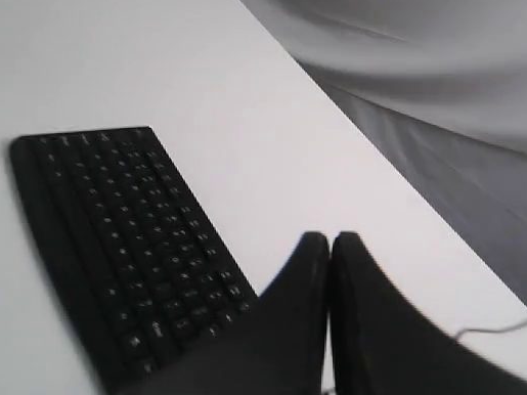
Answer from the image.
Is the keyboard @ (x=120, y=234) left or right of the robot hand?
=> left
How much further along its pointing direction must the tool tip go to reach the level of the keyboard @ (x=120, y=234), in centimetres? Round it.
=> 30 cm
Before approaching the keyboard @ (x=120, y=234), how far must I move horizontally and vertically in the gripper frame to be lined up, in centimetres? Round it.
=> left: 18 cm, then down: 15 cm
